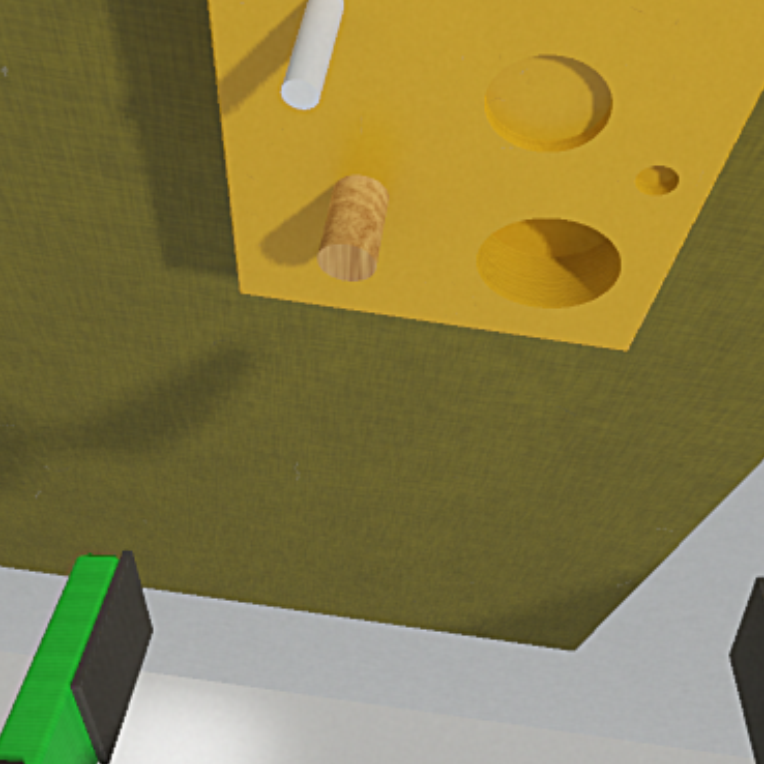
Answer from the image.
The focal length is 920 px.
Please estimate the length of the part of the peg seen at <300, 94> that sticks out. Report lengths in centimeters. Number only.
2.4

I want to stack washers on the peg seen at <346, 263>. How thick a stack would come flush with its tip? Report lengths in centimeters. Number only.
1.9

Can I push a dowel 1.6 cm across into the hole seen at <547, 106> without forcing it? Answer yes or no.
yes

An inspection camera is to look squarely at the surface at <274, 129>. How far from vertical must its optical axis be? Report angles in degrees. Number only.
0

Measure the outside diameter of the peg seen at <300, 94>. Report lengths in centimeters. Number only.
0.6

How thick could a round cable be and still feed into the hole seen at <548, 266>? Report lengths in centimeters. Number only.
3.4

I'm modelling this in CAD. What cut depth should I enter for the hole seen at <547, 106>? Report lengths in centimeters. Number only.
0.4

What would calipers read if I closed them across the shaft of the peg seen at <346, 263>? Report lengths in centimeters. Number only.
1.3

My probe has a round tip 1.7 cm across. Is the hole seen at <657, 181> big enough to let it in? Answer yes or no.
no

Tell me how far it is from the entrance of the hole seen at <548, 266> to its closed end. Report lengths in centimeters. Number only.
1.7

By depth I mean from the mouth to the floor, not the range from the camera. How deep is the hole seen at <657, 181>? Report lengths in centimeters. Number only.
0.4

